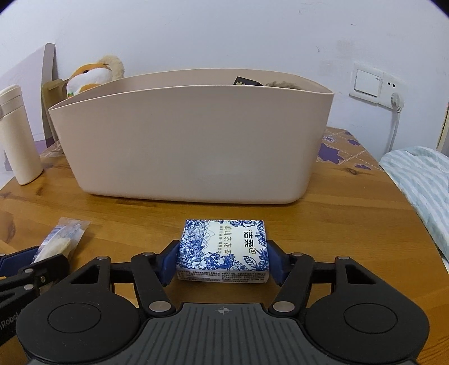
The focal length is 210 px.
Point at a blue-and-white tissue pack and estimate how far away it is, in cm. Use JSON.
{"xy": [222, 251], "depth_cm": 12.7}
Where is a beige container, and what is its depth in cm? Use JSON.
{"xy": [184, 134], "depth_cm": 15.2}
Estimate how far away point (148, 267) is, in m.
0.08
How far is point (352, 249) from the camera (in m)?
0.17
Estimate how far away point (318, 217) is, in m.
0.20
